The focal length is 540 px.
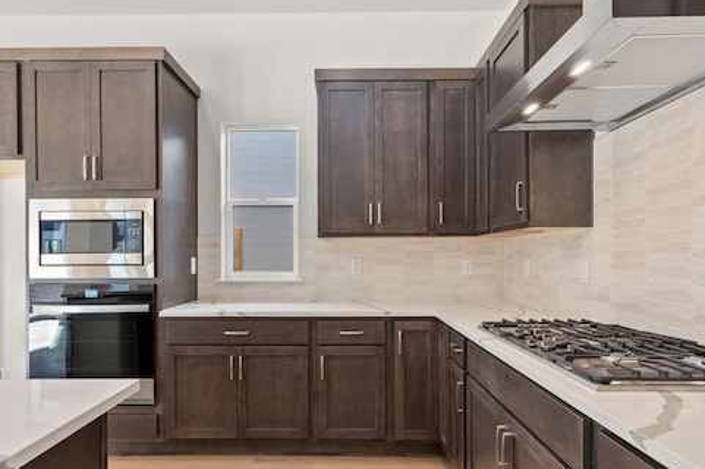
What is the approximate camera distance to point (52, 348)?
327 centimetres

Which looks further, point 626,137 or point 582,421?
point 626,137

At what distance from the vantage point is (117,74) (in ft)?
11.0

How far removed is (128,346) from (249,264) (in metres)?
1.08

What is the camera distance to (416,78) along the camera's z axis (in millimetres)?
3675

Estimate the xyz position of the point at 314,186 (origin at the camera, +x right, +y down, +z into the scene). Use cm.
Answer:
(-28, -35, 404)

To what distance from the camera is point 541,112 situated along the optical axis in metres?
2.25

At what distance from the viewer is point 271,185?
4.07 m

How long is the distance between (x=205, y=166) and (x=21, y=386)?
2816 millimetres

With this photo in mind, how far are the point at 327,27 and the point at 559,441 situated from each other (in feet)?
11.3

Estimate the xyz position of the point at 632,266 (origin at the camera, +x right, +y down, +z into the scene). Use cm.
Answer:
(119, 14, 234)

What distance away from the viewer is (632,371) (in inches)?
54.1

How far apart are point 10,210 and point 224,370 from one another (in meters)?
2.05

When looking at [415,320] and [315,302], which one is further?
[315,302]

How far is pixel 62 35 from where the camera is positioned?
4.08 metres

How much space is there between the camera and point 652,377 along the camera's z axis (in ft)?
4.42

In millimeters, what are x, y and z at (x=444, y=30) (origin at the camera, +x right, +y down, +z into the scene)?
(672, -1492, 4072)

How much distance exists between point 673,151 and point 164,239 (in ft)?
8.90

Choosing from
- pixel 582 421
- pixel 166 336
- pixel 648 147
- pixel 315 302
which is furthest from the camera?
pixel 315 302

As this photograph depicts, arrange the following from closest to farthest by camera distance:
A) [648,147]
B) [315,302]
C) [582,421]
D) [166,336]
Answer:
1. [582,421]
2. [648,147]
3. [166,336]
4. [315,302]

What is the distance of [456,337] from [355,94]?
1.77m

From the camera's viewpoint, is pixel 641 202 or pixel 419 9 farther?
pixel 419 9

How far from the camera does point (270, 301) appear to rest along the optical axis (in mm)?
3985
